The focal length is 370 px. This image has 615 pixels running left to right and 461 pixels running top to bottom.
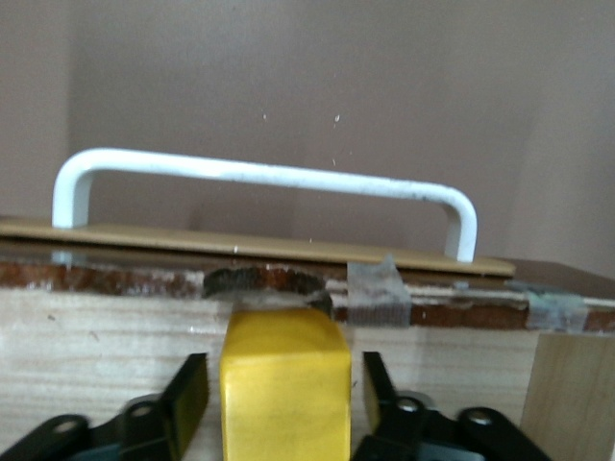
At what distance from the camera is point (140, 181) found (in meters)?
0.27

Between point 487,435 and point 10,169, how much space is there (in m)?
0.32

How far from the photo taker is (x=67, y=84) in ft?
0.84

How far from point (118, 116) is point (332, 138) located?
15.6cm

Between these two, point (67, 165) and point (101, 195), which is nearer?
point (67, 165)

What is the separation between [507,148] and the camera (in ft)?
0.98

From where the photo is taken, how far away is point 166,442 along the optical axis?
0.09 metres

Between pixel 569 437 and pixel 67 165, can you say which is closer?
pixel 67 165

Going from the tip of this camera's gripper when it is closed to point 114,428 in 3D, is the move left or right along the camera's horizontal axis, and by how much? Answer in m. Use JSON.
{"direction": "left", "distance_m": 0.047}

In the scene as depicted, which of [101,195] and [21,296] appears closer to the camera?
[21,296]

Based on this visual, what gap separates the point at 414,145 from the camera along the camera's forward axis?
0.954ft

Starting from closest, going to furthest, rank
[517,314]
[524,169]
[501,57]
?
[517,314], [501,57], [524,169]

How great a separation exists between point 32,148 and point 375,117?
0.25 meters

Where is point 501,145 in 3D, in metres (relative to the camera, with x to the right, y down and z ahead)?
(0.154, -0.070, 0.298)

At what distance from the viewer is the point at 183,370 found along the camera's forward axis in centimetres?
13.8

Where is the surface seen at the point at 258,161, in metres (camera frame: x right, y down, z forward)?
(-0.039, -0.053, 0.281)

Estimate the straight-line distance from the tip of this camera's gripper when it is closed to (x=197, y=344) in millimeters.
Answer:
46

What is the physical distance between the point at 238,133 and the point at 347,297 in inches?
7.71

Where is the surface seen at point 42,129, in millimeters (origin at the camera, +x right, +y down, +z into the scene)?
(-189, -73, 260)

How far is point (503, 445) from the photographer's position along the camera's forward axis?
0.301 feet

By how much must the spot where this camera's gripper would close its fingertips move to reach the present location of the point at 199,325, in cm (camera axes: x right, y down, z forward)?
(-4.2, -1.6, 1.2)

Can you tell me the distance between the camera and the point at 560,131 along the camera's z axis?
301 mm

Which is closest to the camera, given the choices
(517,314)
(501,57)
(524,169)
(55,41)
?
(517,314)

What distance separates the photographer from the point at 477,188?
30.3 cm

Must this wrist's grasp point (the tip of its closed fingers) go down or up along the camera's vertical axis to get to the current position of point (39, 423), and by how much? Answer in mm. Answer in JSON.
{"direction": "down", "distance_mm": 31}

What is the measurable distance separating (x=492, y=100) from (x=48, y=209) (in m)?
0.35

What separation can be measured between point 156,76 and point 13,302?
0.17 meters
